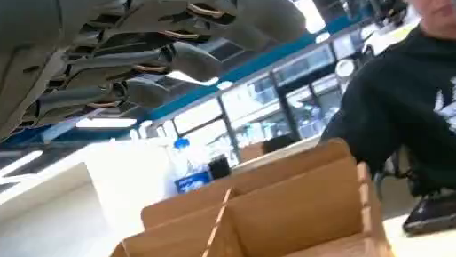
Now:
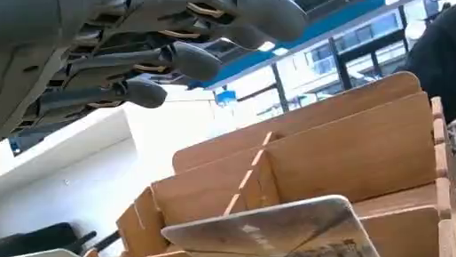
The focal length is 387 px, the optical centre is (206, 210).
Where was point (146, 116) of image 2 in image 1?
[108, 167]
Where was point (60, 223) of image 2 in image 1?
out of view
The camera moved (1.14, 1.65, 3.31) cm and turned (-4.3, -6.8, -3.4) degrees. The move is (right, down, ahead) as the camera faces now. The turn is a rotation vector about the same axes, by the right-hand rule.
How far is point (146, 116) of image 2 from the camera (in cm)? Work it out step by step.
In image 1: (108, 167)
Lens distortion: small
With the camera's turn undone = (108, 167) rotated by (4.3, 6.8, 3.4) degrees = (158, 134)
Parallax in y = 134 − 116 = 18 px
Pixels from centre = 134 − 210 = -76 px
Depth = (focal length × move down − pixels from centre × move ahead) / parallax = (387 × 1.65 − (-76) × 3.31) / 18 = (638.55 − (-251.56)) / 18 = 890.11 / 18 = 49.5 cm
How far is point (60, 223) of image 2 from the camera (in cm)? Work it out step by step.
In image 1: out of view, so can't triangulate
Estimated depth ≈ 83.3 cm
